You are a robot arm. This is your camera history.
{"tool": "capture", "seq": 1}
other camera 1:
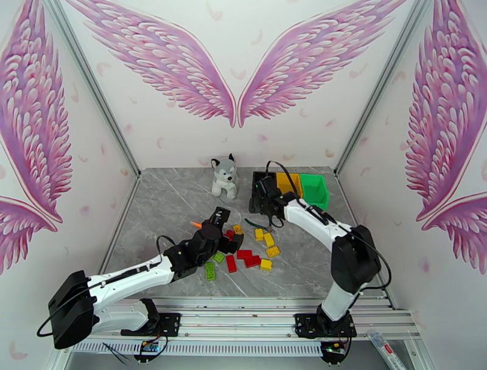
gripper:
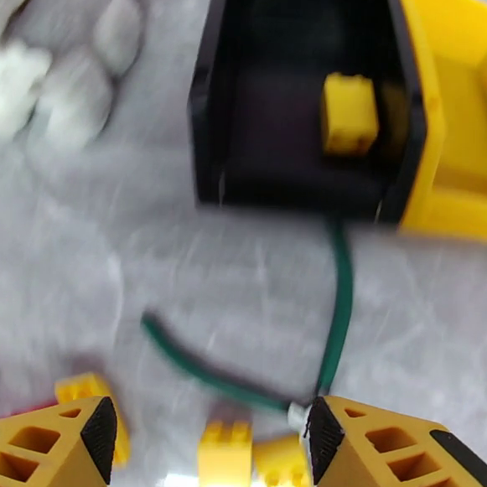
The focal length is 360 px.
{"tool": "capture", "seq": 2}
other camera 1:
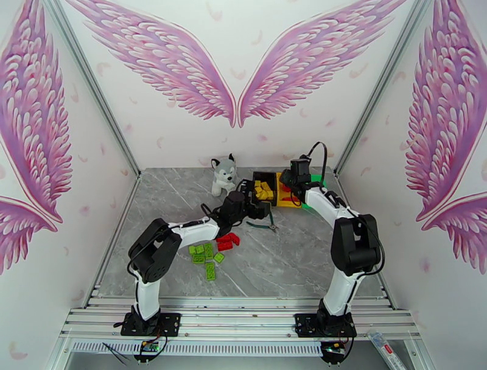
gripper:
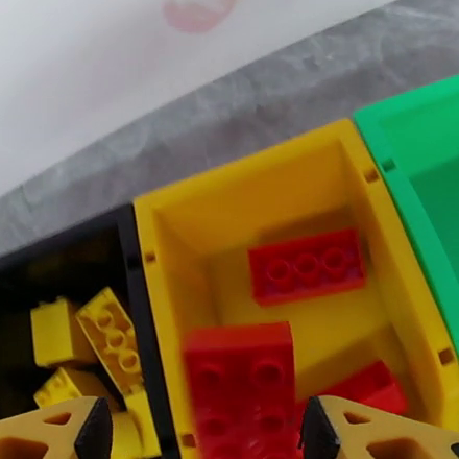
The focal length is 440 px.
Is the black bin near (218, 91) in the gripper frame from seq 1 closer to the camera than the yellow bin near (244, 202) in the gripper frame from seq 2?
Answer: Yes
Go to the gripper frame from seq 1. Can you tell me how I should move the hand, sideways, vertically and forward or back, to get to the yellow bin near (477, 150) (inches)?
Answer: 8.2 to the right, 2.1 up, 6.2 forward
